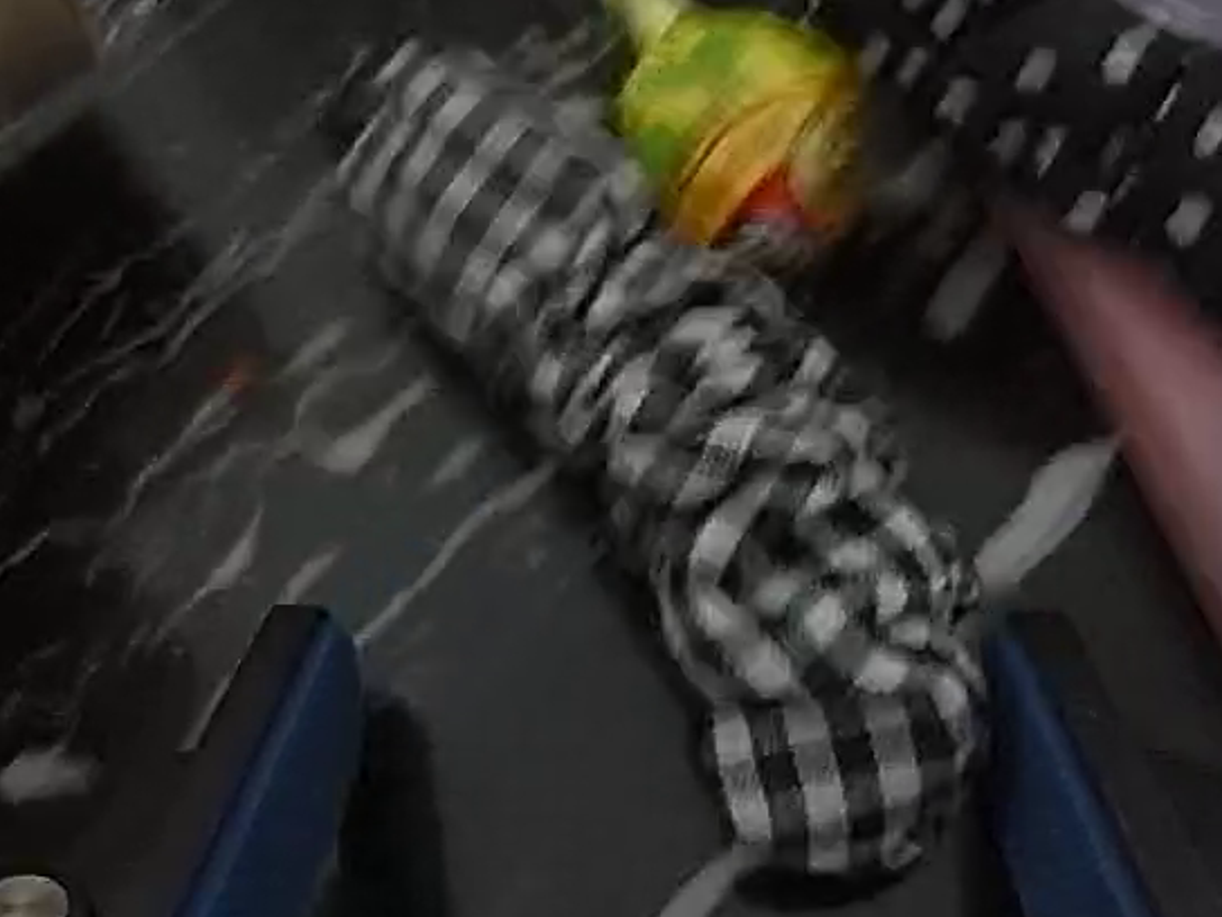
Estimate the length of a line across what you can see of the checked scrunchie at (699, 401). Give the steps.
True size: about 2.4 cm
Edge pixels: (593, 496), (833, 344)
Size in pixels = sqrt((833 - 593)^2 + (496 - 344)^2) = 284 px
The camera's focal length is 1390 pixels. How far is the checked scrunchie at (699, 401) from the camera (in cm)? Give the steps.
Depth = focal length * true size / size in pixels = 1390 * 2.4 / 284 = 11.7 cm
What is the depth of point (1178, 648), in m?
0.125
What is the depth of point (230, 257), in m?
0.159
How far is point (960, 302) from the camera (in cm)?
14.9
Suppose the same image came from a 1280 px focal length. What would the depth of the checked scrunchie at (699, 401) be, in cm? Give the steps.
Depth = focal length * true size / size in pixels = 1280 * 2.4 / 284 = 10.8 cm
